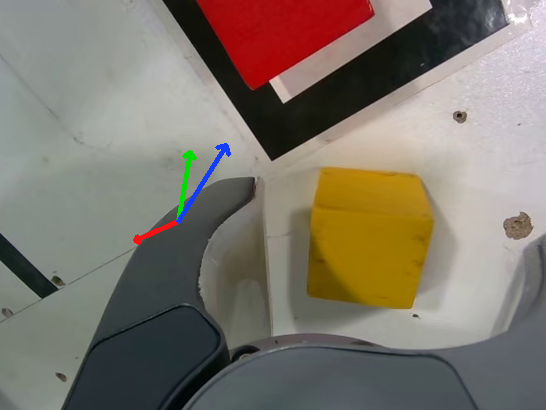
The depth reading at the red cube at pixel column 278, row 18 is 106 mm.
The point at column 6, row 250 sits 229 mm from the camera.
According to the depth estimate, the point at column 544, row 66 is 135 mm from the camera.
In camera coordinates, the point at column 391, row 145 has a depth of 157 mm.
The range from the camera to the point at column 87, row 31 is 158 mm.
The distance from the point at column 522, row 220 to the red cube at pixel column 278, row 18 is 129 mm.
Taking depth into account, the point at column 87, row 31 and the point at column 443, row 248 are 178 mm apart.
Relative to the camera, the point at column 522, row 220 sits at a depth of 161 mm.
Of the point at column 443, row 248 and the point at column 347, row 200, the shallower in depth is the point at column 347, row 200.
